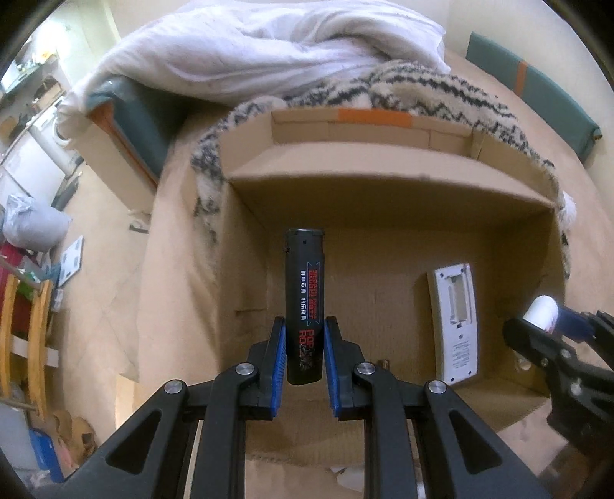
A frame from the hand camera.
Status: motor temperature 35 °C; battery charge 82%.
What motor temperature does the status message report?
The reported motor temperature is 35 °C.
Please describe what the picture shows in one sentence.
A black two-fingered gripper holds a dark cylindrical object with red markings above a cardboard box containing a white rectangular item, with bedding and a cluttered floor in the background.
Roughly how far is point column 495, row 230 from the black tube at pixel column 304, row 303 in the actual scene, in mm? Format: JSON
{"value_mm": 245}
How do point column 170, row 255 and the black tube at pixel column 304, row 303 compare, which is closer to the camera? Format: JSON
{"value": "black tube at pixel column 304, row 303"}
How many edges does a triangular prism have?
Nine edges
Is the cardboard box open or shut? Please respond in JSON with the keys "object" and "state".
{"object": "cardboard box", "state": "open"}
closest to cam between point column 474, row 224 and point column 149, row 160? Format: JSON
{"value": "point column 474, row 224"}
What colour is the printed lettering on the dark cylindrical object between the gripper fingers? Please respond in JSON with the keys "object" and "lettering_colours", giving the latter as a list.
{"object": "dark cylindrical object", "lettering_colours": ["red", "white"]}
